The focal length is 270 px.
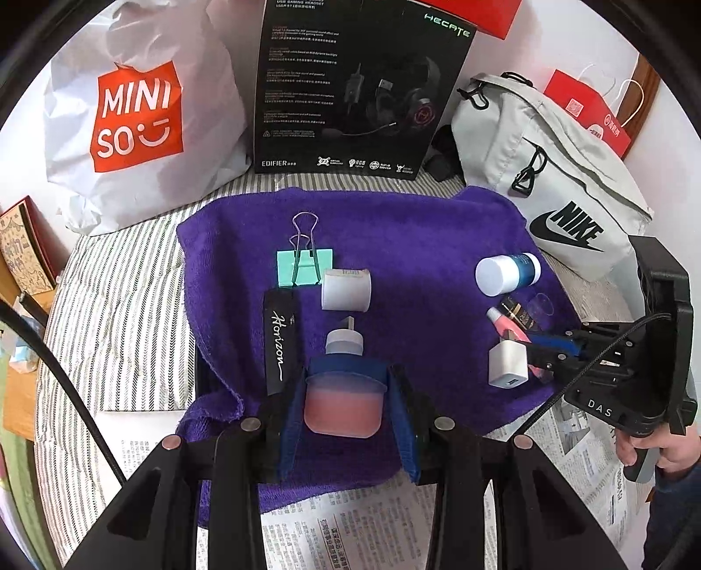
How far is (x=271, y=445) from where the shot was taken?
0.07 metres

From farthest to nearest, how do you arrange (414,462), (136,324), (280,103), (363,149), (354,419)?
1. (363,149)
2. (280,103)
3. (136,324)
4. (354,419)
5. (414,462)

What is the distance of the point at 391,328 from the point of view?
19.5cm

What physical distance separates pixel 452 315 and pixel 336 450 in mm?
140

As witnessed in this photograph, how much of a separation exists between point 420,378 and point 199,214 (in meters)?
0.21

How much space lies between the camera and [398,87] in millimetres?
209

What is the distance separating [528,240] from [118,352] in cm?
41.6

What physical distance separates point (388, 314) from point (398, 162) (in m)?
0.21

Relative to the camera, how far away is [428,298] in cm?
21.6

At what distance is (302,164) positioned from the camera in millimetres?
279

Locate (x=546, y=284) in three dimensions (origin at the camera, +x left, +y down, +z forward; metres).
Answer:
(-0.218, -0.022, 0.234)

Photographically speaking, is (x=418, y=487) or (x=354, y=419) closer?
(x=354, y=419)

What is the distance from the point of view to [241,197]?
0.20 metres

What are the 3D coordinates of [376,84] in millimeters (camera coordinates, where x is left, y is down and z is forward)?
(-30, -223, 204)

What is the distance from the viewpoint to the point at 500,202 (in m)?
0.27

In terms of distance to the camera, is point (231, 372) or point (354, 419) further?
point (231, 372)

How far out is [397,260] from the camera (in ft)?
0.76

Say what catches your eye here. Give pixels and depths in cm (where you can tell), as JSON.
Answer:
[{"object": "purple towel", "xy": [416, 246], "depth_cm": 24.7}, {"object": "white Miniso bag", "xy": [145, 123]}, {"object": "black tag", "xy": [278, 342], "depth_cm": 16.3}, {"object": "small pink bottle", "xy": [343, 406], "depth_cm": 10.5}, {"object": "black headset box", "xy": [359, 83], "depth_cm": 20.2}, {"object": "grey Nike bag", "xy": [557, 184], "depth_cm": 23.2}]
